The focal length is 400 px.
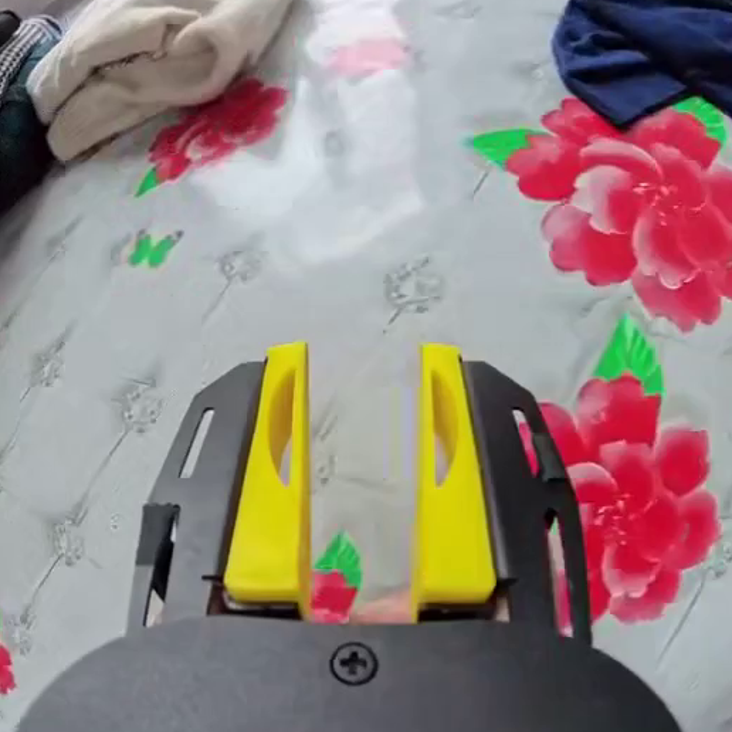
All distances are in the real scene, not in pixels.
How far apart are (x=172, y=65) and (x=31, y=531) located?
44.9 cm

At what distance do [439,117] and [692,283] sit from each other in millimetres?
220

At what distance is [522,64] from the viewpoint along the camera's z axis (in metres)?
0.28

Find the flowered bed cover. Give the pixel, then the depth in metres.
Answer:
[395, 229], 0.251 metres

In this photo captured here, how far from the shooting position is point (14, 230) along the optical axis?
364mm

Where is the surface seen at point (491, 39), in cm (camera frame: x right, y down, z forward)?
(12.7, -31.3, 29.8)

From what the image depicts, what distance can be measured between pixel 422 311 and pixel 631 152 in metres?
0.21

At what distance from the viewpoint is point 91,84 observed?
12.25 inches

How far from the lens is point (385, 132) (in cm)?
27.9

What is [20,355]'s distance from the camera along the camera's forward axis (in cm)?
29.1

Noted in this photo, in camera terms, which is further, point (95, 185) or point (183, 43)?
point (95, 185)

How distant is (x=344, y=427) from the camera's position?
21.8 cm

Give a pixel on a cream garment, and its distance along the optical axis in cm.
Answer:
(168, 37), 28.1 cm

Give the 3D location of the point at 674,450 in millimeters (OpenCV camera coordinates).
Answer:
(170, 47, 180)

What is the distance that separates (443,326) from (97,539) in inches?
10.65

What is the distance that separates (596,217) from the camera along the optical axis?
0.745 ft

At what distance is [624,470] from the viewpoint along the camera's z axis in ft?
0.60

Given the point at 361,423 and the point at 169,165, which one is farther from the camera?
the point at 169,165

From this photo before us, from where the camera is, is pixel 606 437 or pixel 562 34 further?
pixel 562 34

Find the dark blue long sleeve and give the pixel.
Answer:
(707,58)
